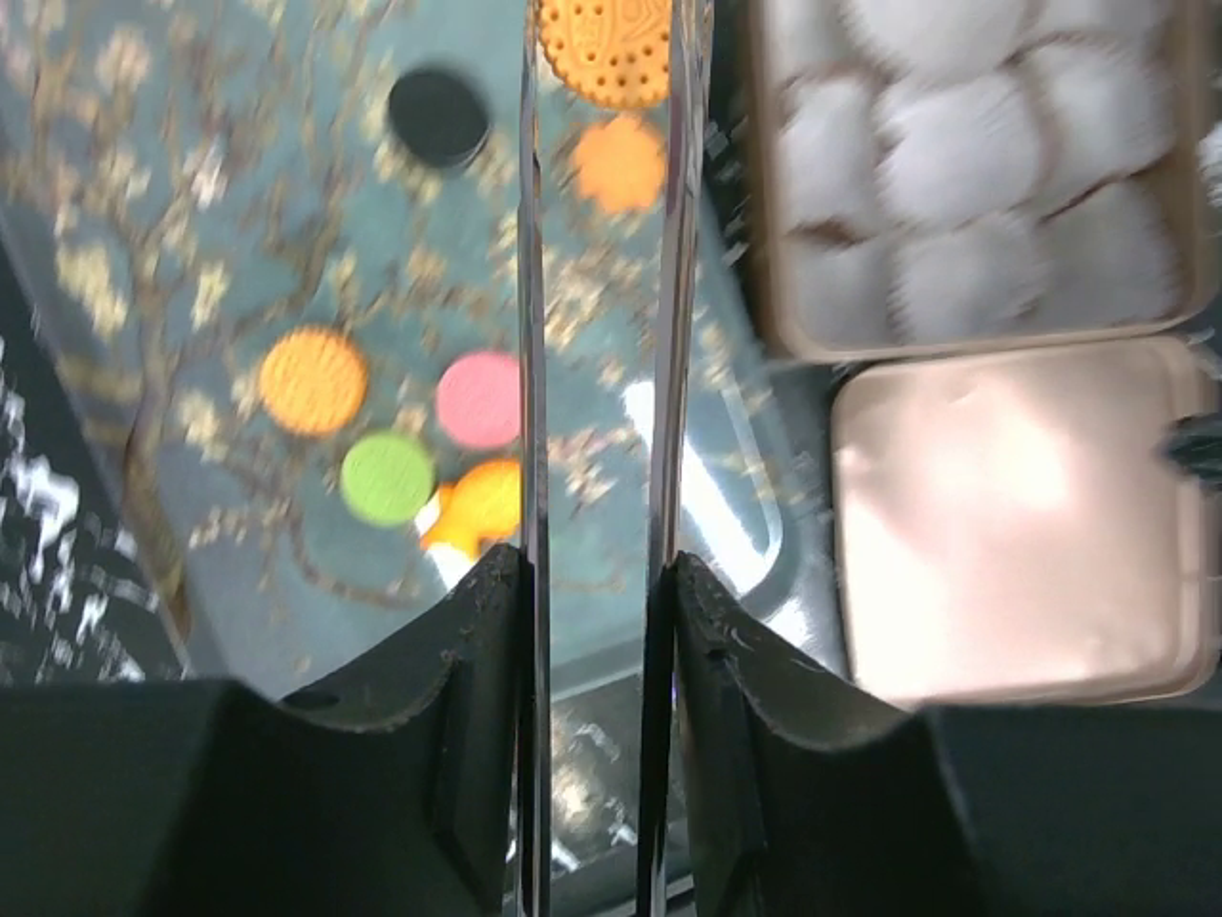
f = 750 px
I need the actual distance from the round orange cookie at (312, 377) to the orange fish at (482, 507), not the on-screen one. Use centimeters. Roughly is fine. ~10 centimeters
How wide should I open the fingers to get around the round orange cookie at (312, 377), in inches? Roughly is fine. Around 2 inches across.
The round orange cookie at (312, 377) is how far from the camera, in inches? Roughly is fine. Approximately 14 inches.
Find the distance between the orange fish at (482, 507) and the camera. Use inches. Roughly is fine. That's 14 inches.
